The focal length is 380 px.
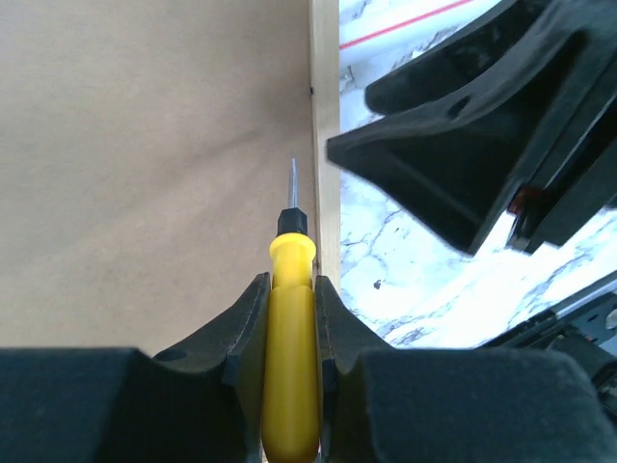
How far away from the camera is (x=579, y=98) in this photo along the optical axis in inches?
3.52

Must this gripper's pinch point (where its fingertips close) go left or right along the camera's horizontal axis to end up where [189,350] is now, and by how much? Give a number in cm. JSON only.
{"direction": "left", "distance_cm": 1.8}

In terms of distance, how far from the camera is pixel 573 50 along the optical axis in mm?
87

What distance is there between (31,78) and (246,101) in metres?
0.103

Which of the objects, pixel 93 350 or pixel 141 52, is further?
pixel 141 52

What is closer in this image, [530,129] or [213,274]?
[530,129]

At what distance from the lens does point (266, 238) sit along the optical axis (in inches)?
10.24

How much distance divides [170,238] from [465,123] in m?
0.185

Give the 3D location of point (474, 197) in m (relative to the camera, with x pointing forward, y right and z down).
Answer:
(0.138, 0.060, -0.014)

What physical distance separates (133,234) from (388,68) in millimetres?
207

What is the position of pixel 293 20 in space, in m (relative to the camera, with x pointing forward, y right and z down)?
(0.206, -0.010, -0.118)

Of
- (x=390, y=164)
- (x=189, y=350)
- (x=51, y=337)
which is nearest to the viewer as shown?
(x=189, y=350)

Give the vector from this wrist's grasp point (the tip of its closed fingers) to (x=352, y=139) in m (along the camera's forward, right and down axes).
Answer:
(0.010, 0.024, -0.060)

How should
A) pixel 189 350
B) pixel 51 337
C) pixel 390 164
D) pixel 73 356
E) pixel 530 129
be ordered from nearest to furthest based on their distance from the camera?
pixel 73 356, pixel 189 350, pixel 530 129, pixel 390 164, pixel 51 337

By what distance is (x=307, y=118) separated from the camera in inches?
9.18

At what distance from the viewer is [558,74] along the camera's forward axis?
0.093 m

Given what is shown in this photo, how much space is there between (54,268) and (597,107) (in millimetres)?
259

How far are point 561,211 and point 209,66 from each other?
0.178 m

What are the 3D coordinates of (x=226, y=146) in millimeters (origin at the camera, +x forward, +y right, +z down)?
(223, -51, -53)

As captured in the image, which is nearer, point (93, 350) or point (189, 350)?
point (93, 350)

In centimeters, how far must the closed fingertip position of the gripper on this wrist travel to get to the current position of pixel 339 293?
15.5

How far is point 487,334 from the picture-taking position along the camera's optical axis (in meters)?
0.415

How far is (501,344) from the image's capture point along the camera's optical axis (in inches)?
16.93

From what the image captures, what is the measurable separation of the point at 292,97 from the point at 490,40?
11.4cm

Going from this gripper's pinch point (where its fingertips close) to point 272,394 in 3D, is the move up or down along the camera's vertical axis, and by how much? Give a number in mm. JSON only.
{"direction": "down", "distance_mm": 17}

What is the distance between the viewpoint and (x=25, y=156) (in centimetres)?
19.0

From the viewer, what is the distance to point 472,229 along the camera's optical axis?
14.7cm
